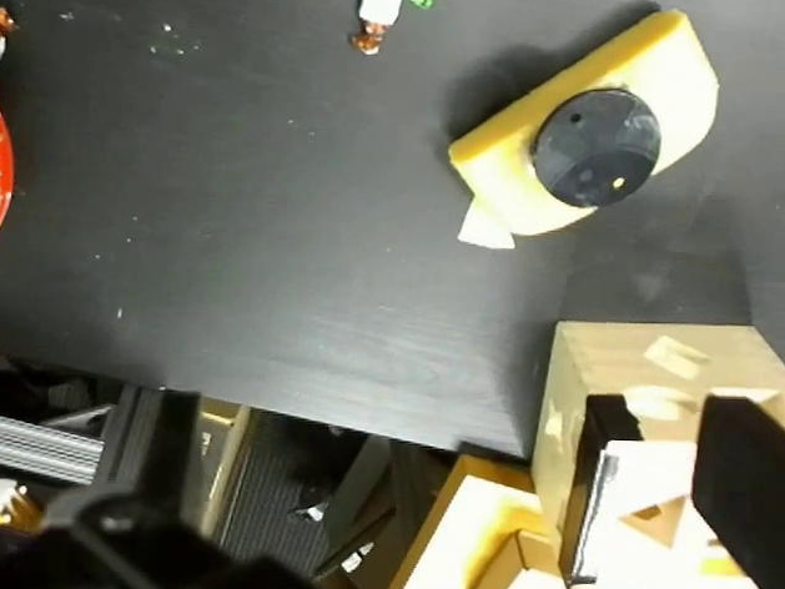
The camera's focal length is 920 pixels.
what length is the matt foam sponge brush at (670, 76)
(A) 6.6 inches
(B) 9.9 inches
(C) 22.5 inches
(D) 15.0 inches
A
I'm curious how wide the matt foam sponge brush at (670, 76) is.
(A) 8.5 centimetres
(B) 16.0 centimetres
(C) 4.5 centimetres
A
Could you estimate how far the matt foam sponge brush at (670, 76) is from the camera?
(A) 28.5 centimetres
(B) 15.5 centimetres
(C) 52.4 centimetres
C
